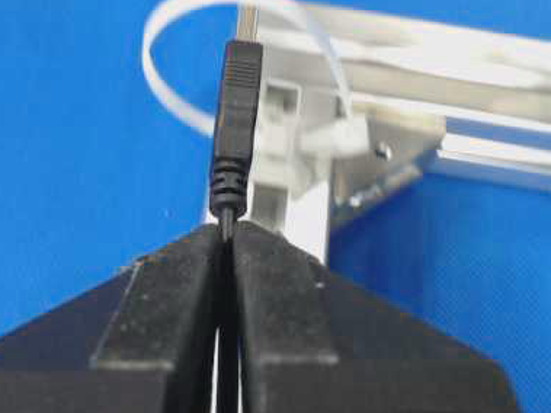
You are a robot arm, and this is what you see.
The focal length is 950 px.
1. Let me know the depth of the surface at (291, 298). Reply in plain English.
The depth of the surface at (291, 298) is 11.5 cm.
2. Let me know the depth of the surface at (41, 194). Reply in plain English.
The depth of the surface at (41, 194) is 24.8 cm.
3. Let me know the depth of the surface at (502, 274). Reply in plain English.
The depth of the surface at (502, 274) is 25.2 cm.
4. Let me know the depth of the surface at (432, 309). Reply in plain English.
The depth of the surface at (432, 309) is 24.4 cm.
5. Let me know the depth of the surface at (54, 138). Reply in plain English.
The depth of the surface at (54, 138) is 25.8 cm.
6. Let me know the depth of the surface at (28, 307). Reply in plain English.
The depth of the surface at (28, 307) is 23.2 cm.
